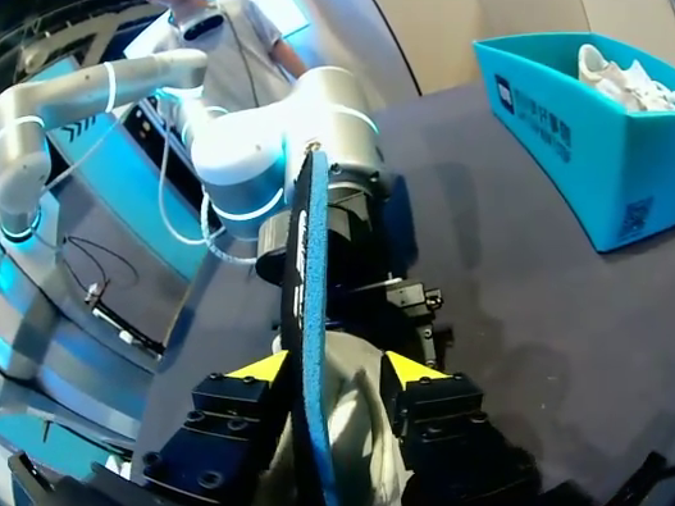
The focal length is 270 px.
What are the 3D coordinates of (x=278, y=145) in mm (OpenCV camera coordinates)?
(-62, -113, 264)

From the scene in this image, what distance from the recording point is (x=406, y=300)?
166 mm

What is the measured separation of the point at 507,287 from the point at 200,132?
1.164 ft

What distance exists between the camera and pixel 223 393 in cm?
7.3

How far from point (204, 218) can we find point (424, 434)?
1.207 ft

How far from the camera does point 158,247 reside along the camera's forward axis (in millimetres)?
2102

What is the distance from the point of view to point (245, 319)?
0.349 m

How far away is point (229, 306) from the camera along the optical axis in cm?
38.7

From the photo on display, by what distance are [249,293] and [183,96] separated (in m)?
0.425

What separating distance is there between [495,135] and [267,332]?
17.59 inches

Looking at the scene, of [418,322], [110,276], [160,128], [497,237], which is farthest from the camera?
[160,128]

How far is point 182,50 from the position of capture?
38.1 cm

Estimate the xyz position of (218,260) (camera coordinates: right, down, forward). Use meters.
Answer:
(-0.241, 0.015, 0.509)

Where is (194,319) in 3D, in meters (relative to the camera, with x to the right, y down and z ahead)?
(-0.252, 0.117, 0.416)

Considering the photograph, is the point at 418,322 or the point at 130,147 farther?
the point at 130,147

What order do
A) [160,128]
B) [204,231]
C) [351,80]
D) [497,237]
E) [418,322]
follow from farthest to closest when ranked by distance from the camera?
[160,128], [204,231], [351,80], [497,237], [418,322]

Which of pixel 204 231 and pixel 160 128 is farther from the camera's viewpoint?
pixel 160 128

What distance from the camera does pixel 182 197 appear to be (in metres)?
2.398

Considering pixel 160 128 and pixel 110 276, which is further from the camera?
pixel 160 128

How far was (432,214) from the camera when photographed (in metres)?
0.309

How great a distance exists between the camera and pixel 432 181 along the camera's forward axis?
350 mm

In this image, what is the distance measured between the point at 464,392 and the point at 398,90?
171.0 cm

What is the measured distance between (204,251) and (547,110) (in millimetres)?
2809
